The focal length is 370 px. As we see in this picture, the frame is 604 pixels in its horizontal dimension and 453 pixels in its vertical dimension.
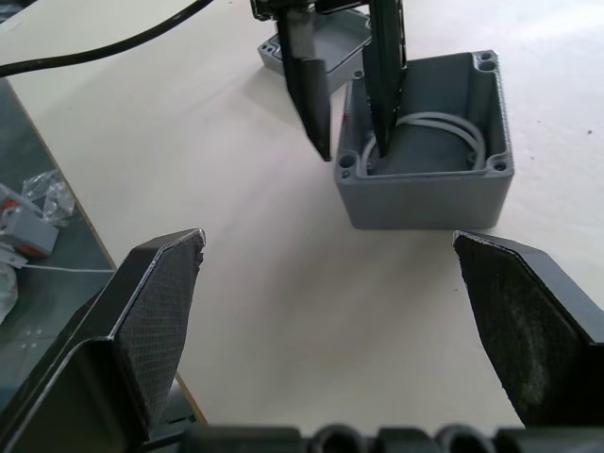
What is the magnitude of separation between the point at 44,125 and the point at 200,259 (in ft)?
1.12

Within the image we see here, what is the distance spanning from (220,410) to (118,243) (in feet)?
0.44

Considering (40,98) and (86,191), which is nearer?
(86,191)

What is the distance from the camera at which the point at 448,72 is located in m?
0.18

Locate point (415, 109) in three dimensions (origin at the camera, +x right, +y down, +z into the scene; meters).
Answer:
(0.064, -0.064, 0.203)

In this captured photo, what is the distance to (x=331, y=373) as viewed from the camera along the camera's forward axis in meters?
0.16

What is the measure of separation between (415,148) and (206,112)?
0.17 meters

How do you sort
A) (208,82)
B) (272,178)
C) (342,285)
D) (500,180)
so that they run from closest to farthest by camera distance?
1. (500,180)
2. (342,285)
3. (272,178)
4. (208,82)

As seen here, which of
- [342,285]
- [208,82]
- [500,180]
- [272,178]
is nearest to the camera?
[500,180]

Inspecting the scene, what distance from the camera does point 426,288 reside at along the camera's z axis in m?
0.16

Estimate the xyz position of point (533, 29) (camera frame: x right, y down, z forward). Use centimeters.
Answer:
(14.4, -12.0, 22.3)

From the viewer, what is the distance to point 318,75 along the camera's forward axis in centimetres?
17.1

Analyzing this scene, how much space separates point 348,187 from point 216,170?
120mm

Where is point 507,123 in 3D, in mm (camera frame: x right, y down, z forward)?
(83, -40, 146)

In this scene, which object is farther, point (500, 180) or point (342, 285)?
point (342, 285)

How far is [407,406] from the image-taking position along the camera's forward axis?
14.1 cm

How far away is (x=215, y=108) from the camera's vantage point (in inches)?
11.19

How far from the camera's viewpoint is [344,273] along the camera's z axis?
179mm

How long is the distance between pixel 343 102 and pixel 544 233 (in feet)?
0.47

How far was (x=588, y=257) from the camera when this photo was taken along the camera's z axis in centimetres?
15.0

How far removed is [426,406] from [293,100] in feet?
0.47

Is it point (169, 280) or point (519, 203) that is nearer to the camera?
point (169, 280)

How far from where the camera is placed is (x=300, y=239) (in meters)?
0.20
